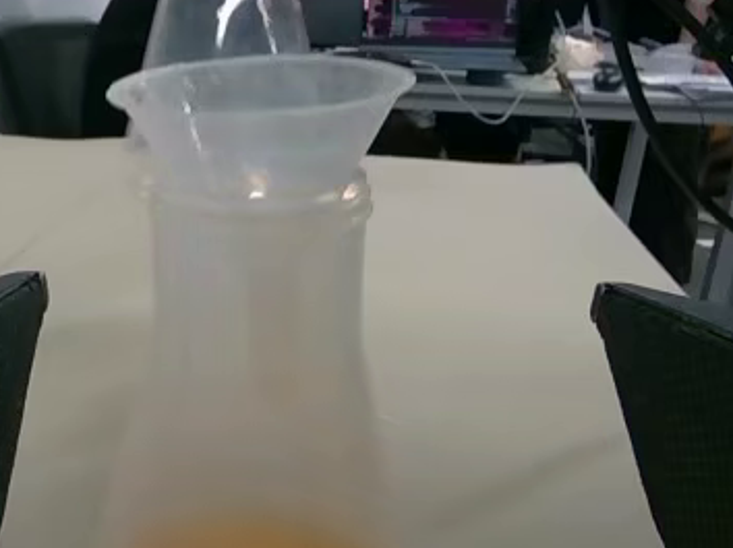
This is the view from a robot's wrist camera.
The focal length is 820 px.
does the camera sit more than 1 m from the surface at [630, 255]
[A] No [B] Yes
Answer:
A
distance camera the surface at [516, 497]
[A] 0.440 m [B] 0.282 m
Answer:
B
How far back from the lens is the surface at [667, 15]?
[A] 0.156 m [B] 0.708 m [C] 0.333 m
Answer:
C
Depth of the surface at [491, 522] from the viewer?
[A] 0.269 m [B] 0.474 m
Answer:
A
